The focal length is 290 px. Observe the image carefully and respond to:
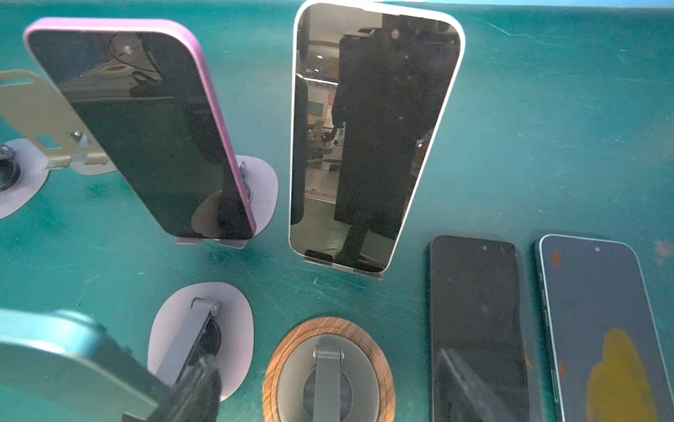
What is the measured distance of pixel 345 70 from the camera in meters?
0.127

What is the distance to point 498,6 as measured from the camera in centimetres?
36.0

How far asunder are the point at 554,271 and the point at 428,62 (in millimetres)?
205

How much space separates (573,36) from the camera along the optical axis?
340mm

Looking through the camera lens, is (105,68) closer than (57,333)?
No

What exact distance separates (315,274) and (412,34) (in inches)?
6.99

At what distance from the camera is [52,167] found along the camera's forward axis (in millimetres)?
248

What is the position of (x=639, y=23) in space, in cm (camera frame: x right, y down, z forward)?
(35.0, -20.3, 34.7)

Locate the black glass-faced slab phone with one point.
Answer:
[478,328]

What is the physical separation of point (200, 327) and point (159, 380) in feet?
0.351

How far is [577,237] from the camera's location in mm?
247

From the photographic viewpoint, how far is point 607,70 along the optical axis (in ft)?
1.053

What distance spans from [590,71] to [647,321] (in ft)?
0.789

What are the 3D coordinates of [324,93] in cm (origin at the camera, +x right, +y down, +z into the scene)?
(-0.6, -5.2, 13.4)

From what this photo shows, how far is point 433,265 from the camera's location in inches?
9.41

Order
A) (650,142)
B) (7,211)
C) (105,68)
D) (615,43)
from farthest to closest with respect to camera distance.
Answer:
(615,43) > (650,142) > (7,211) > (105,68)

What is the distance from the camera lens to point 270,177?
0.891ft

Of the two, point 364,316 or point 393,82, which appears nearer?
point 393,82
